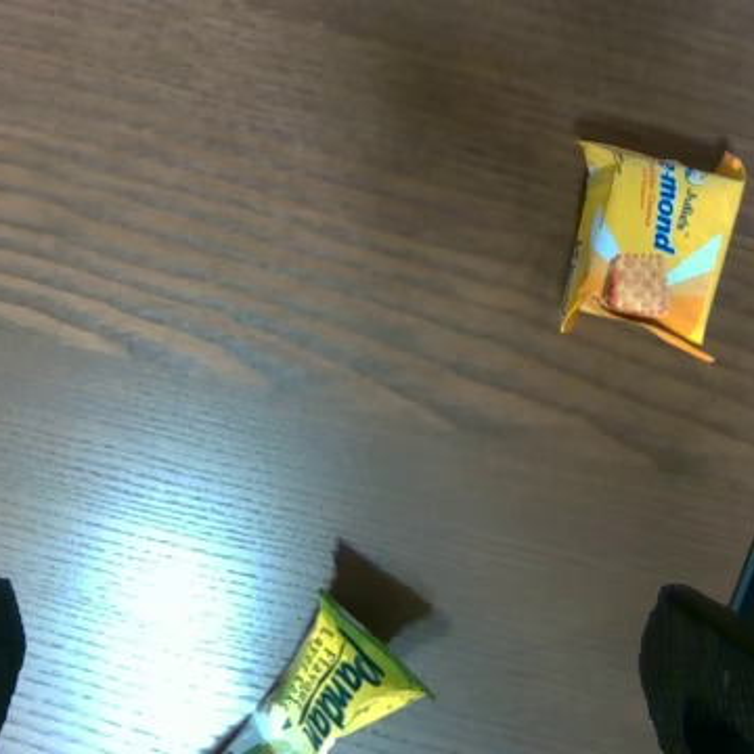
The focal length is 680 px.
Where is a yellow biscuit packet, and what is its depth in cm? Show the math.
Location: (660, 206)
Edges: (644, 326), (664, 160)
Span in the image = √((664 - 644)² + (326 - 160)²) = 167 px
Physical span ≈ 5.9 cm
Distance = focal length · physical span / span in the image = 680 · 5.9 / 167 = 24.0 cm
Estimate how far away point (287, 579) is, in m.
0.282
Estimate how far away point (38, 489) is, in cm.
27.8
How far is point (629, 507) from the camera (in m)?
0.278
